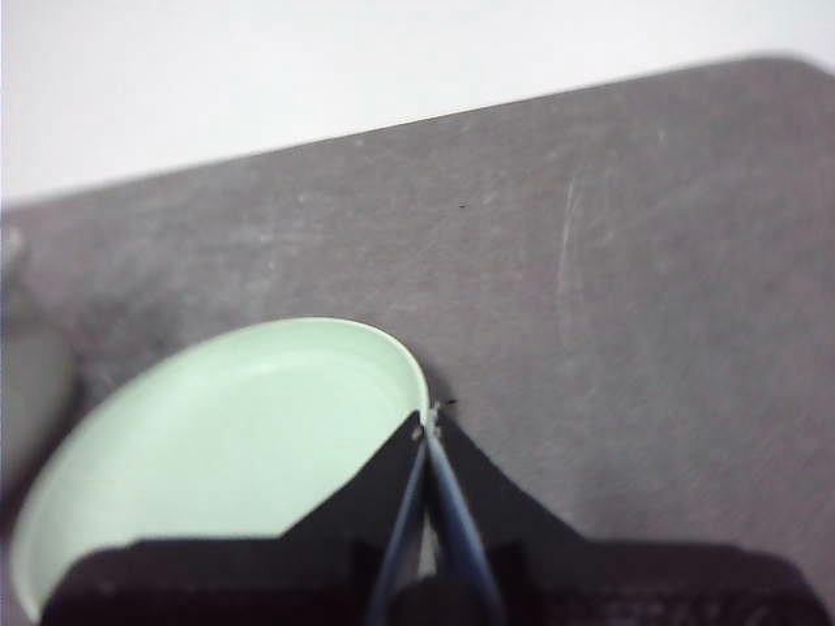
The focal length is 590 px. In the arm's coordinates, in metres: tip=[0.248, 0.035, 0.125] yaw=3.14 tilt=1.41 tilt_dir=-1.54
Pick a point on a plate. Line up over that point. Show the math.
Plate: pixel (236, 436)
Where the gripper would land: below the image
Gap right in the image ≈ -0.130 m
Gap up in the image ≈ 0.142 m
Image right, in the arm's axes = (cos(yaw), sin(yaw)) = (cos(3.14), sin(3.14)) = (-1.000, 0.002)
Image up, in the arm's axes = (-sin(yaw), cos(yaw)) = (-0.002, -1.000)
Move = gap right · image right + gap up · image up = -0.130 · (-1.000, 0.002) + 0.142 · (-0.002, -1.000) = (0.130, -0.142) m
New position = tip + move = (0.248, 0.035) + (0.130, -0.142) = (0.378, -0.107) m
Distance to move = √(0.130² + (-0.142)²) = 0.193 m
Lined up before the move (within 0.02 m)? 0.193 ≥ 0.02, so no
